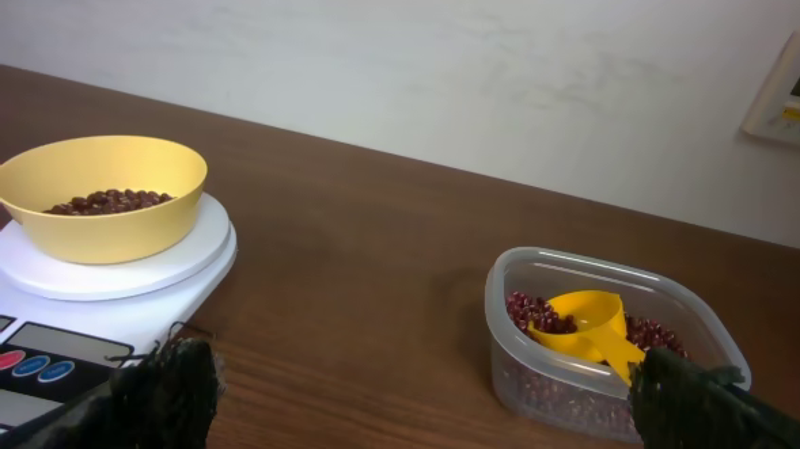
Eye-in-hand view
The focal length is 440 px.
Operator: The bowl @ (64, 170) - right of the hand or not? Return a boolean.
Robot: False
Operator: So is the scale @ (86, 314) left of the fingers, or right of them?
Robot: Left, as far as I can tell.
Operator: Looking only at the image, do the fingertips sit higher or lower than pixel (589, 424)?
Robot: In the image, the fingertips appear higher than pixel (589, 424).
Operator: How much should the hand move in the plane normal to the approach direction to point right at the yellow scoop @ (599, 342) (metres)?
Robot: Move the gripper 0.100 metres to the right and 0.113 metres down.
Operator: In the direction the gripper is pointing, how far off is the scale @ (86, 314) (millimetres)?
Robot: About 144 millimetres, forward only.
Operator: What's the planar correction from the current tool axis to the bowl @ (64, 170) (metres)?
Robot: The sideways and vertical offset from the gripper's axis to the bowl @ (64, 170) is 0.273 metres to the left and 0.040 metres down.
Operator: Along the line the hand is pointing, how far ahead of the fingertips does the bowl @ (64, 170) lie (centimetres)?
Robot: 23.1 centimetres forward.
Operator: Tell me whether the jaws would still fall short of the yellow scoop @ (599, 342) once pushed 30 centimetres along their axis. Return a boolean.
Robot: False
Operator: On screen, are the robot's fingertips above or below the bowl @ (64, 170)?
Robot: In the picture, the robot's fingertips are below the bowl @ (64, 170).
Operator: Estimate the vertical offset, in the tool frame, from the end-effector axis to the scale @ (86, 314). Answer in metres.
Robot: In the gripper's own frame, the vertical correction needed to align with the scale @ (86, 314) is 0.103 metres down.
